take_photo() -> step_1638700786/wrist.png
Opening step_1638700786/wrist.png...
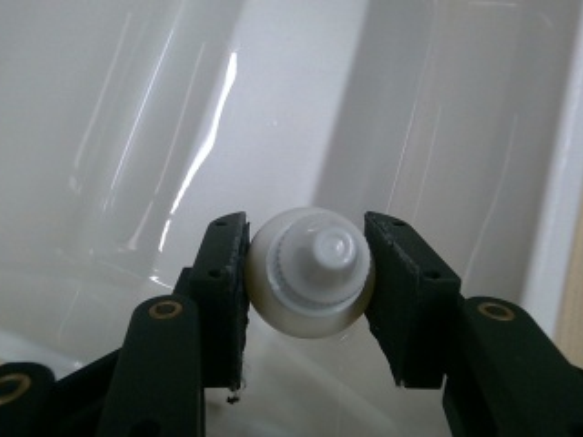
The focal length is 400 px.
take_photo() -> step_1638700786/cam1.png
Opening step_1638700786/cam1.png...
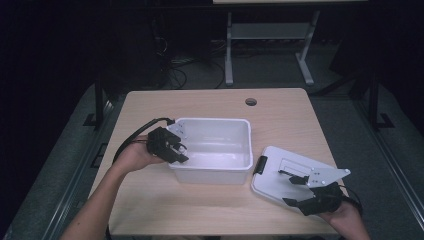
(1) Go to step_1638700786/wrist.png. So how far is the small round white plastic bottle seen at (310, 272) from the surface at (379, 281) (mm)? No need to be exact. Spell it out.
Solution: Twenty millimetres
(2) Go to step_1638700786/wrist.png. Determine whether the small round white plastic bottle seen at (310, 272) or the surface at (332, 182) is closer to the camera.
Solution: The small round white plastic bottle seen at (310, 272)
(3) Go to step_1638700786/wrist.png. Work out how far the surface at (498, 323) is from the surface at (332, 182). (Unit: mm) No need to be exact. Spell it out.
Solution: One hundred sixty-one millimetres
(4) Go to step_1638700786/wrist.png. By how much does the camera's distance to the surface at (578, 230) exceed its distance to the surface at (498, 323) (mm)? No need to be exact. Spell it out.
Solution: One hundred fifty millimetres
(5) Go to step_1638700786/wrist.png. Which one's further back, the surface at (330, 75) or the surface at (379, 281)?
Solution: The surface at (330, 75)
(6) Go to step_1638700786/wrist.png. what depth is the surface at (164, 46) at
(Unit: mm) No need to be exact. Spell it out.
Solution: Two hundred thirty-seven millimetres
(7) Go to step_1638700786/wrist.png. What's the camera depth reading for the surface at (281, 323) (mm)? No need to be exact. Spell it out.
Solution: Eighty-seven millimetres
